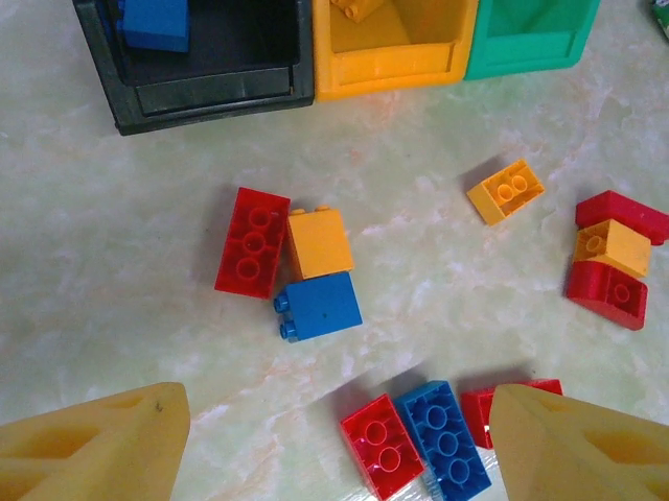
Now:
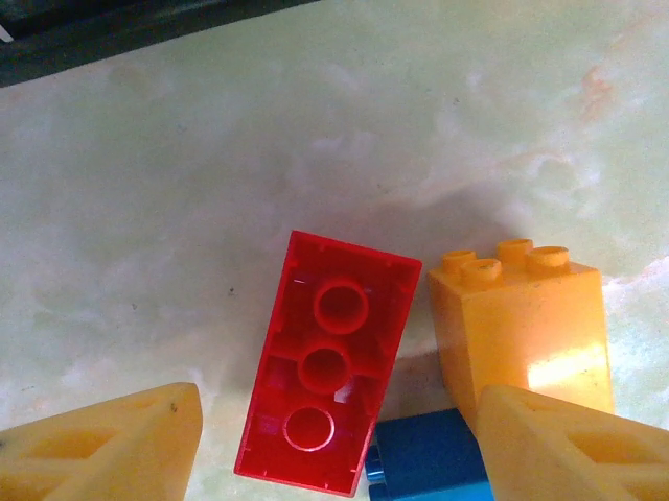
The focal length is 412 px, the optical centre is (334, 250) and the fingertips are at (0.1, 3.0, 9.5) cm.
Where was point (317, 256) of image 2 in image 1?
[249, 198]
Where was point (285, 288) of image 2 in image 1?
[237, 211]
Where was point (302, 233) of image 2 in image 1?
[243, 188]
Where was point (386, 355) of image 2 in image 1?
[278, 239]
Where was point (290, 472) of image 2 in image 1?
[240, 288]
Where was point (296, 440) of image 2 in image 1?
[242, 275]
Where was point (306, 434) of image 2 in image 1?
[247, 272]
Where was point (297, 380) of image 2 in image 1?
[242, 250]
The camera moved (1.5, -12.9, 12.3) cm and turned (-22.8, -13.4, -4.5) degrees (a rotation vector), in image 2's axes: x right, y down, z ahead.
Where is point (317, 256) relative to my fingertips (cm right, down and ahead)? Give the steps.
Match in image 1: (249, 198)
Lens distortion: small
Corrected for the turn = (249, 198) rotated by (22.8, 13.4, 4.5) degrees = (355, 11)
Parallax in y = 11 - 256 = -245 px
Pixels from centre = 11 - 250 = -239 px
Depth = (focal length * move down - pixels from centre * move ahead) / parallax = (412 * (-12.9) - (-239) * 12.3) / (-245) = (-5314.8 - (-2939.7)) / (-245) = -2375.1 / (-245) = 9.7 cm
Right of the camera = (x - centre x) * depth / focal length = (317 - 334) * 9.7 / 412 = -0.4 cm
Down from the camera = (y - centre y) * depth / focal length = (256 - 250) * 9.7 / 412 = 0.1 cm
From the fingertips = (right, down, depth) - fingertips = (-0.4, 0.1, 9.7) - (0.1, 3.0, 9.5) = (-0.5, -2.9, 0.2) cm
If I closed now, would that point be between the fingertips? no
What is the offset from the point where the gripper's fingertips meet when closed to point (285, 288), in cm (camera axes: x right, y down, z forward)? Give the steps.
Match in image 1: (237, 211)
Lens distortion: small
Corrected for the turn = (237, 211) rotated by (22.8, 13.4, 4.5) degrees = (341, 28)
Parallax in y = 28 - 288 = -260 px
Pixels from centre = 28 - 250 = -222 px
Depth = (focal length * move down - pixels from centre * move ahead) / parallax = (412 * (-12.9) - (-222) * 12.3) / (-260) = (-5314.8 - (-2730.6)) / (-260) = -2584.2 / (-260) = 9.9 cm
Right of the camera = (x - centre x) * depth / focal length = (285 - 334) * 9.9 / 412 = -1.2 cm
Down from the camera = (y - centre y) * depth / focal length = (288 - 250) * 9.9 / 412 = 0.9 cm
From the fingertips = (right, down, depth) - fingertips = (-1.2, 0.9, 9.9) - (0.1, 3.0, 9.5) = (-1.3, -2.1, 0.4) cm
If I closed now, would that point be between the fingertips? maybe
